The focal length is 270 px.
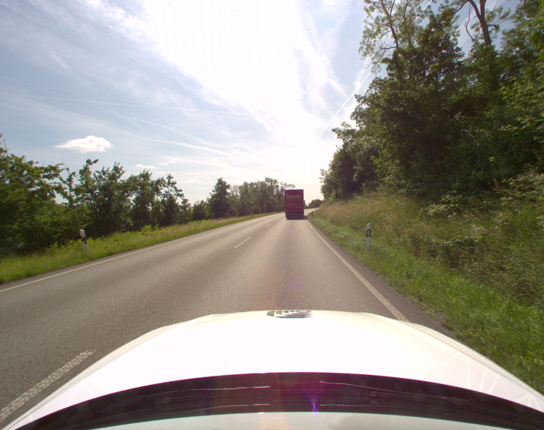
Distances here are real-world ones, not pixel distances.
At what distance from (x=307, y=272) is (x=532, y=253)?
438cm

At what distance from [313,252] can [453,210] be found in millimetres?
5006

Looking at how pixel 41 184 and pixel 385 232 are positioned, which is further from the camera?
pixel 41 184

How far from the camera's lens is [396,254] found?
8244mm

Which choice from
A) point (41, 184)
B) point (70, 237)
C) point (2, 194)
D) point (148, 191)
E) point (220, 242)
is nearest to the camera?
point (220, 242)

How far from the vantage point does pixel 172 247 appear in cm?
1172

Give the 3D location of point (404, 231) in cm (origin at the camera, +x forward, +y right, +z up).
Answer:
(998, 494, -59)

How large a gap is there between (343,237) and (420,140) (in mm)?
6062

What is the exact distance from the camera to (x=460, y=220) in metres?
8.11

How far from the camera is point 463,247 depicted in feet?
22.3

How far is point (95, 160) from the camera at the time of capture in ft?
95.6

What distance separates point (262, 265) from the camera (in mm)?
7433

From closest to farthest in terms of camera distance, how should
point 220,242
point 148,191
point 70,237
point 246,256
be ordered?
1. point 246,256
2. point 220,242
3. point 70,237
4. point 148,191

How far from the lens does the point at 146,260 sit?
891 centimetres

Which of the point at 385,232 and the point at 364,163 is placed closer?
the point at 385,232

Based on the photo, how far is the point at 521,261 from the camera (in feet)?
16.5

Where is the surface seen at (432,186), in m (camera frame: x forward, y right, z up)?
(11.12, 6.77, 1.17)

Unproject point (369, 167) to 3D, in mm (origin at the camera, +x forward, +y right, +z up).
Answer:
(28044, 10310, 4911)

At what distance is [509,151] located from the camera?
327 inches

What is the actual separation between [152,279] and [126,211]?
3178 centimetres

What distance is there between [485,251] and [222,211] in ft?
237

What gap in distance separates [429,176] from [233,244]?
9623 millimetres
